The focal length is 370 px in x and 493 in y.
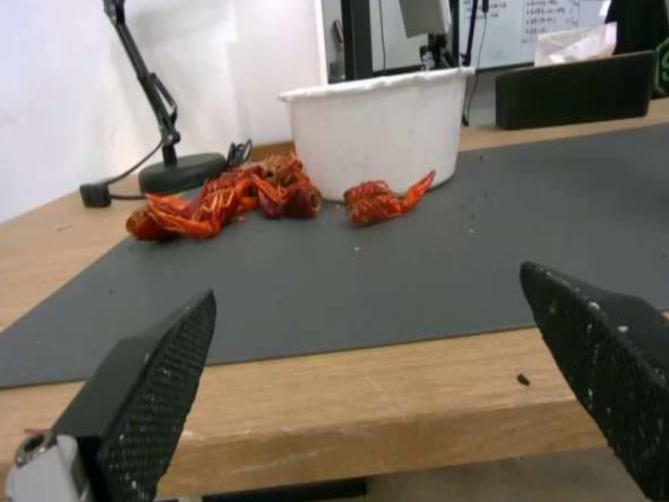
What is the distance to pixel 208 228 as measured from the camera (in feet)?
1.13

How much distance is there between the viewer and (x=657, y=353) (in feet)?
0.24

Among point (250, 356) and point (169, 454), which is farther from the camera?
point (250, 356)

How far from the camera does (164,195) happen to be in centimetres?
55.8

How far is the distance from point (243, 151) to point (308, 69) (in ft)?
0.55

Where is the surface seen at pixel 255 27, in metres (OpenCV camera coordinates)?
(-0.143, -0.300, 0.657)

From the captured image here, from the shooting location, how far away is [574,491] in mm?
974

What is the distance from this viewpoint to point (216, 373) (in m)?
0.18

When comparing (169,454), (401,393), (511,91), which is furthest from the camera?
(511,91)

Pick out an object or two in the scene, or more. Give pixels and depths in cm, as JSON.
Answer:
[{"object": "grey mat", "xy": [395, 268], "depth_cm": 25.3}, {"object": "white bowl", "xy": [377, 129], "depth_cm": 35.1}]

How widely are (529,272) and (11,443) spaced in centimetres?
21.8

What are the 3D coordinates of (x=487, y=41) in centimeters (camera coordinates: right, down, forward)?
(98.8, -102.0, 238.2)

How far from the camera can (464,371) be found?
0.16 meters

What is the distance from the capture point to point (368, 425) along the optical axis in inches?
5.77

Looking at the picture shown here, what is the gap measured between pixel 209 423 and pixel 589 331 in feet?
0.46

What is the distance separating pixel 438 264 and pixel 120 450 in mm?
215

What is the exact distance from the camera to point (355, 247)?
0.956ft

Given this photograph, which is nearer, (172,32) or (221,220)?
(221,220)
